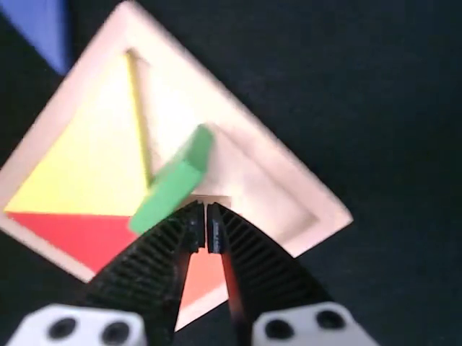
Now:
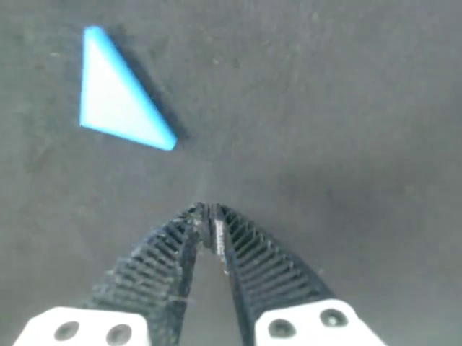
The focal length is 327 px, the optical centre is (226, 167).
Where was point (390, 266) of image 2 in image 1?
out of view
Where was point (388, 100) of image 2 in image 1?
out of view
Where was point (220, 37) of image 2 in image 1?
out of view
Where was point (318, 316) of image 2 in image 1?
on the gripper
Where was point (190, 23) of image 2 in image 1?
out of view
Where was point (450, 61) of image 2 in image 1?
out of view
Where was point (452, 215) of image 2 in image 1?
out of view
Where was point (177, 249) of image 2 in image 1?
on the gripper
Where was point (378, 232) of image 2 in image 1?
out of view
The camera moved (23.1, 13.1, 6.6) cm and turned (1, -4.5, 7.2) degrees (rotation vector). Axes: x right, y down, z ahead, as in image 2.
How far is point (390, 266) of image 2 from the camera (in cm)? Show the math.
Same point in image 1: out of view, so can't triangulate
Estimated depth ≈ 16.1 cm
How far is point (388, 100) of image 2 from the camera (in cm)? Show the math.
Same point in image 1: out of view, so can't triangulate
Estimated depth ≈ 12.2 cm
